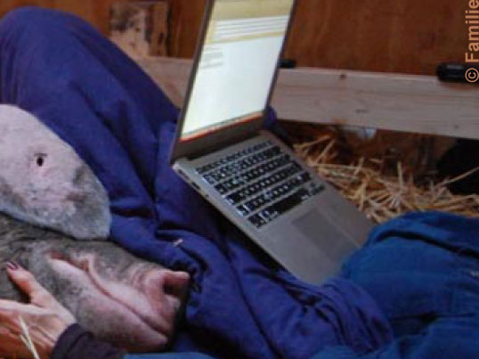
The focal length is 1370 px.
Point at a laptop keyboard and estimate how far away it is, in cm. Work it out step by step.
Location: (260, 182)
Endpoints: (196, 170), (322, 190)
Size in pixels = sqrt((322 - 196)**2 + (190 - 170)**2) = 128 px
True size ~ 16.6 cm
Depth = focal length * true size / size in pixels = 1370 * 16.6 / 128 = 177.7 cm
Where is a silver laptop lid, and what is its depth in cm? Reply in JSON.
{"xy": [233, 66], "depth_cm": 177.5}
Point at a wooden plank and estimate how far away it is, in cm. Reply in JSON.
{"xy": [172, 74], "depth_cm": 214.7}
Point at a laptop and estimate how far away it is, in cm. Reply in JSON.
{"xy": [251, 150], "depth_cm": 184.5}
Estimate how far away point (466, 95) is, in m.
2.014
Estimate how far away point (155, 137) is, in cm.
175.6
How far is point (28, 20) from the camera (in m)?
1.766
